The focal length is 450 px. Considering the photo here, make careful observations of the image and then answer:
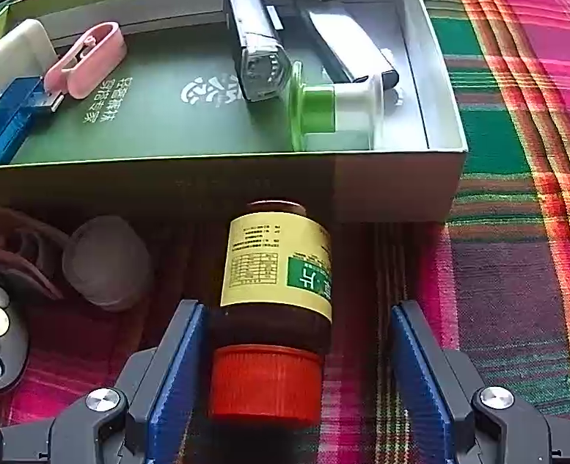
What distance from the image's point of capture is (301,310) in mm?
105

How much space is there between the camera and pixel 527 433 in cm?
6.7

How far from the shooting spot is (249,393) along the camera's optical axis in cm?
9.9

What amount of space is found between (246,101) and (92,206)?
0.262 ft

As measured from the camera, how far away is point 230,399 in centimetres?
10.0

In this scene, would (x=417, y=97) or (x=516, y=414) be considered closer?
(x=516, y=414)

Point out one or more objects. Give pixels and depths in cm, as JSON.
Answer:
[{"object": "green cardboard box", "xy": [180, 187], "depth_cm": 13.4}, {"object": "orange cap", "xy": [267, 386], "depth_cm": 9.9}]

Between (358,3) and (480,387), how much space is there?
0.206 meters

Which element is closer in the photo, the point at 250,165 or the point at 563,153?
the point at 250,165

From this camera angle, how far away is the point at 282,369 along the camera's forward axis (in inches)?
3.99

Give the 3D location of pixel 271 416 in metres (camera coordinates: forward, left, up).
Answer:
(0.097, 0.003, -0.042)

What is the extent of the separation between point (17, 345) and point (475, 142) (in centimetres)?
18.2

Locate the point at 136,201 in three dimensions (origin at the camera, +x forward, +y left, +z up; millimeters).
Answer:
(141, 48, 9)

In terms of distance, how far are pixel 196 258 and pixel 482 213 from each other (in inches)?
3.85

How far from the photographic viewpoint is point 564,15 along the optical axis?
0.211 m

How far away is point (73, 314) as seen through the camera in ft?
0.463

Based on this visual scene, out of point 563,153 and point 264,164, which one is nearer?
point 264,164

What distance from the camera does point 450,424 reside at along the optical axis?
73 mm
